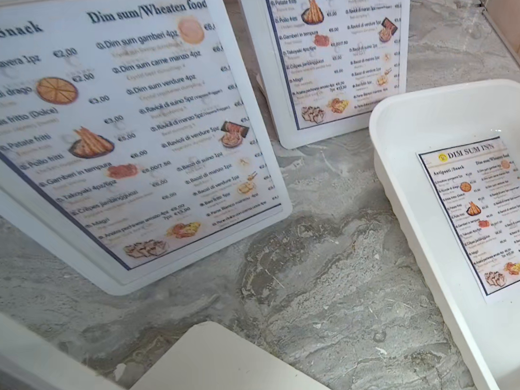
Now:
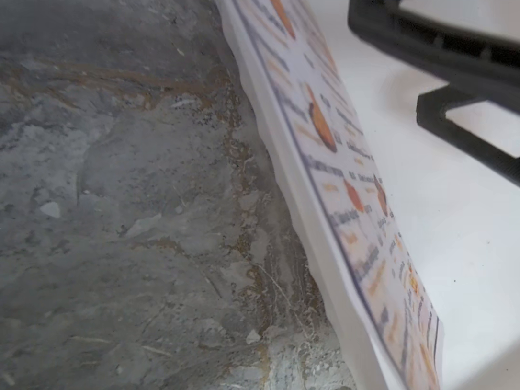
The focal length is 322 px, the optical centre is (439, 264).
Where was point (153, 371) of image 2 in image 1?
[408, 314]
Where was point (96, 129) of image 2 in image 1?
[387, 229]
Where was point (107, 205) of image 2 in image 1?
[391, 254]
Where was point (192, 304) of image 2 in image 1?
[418, 290]
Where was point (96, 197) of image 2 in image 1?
[389, 252]
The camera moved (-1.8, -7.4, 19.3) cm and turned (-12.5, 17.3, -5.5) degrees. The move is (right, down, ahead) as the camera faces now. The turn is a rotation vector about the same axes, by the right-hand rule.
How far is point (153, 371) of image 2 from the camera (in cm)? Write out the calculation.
Same point in image 1: (408, 314)
Lens distortion: small, but non-square pixels can throw off triangulation
Depth by eye ~ 13.6 cm
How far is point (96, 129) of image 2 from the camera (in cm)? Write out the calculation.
Same point in image 1: (387, 229)
Lens distortion: small, but non-square pixels can throw off triangulation
Depth by eye ~ 13.5 cm
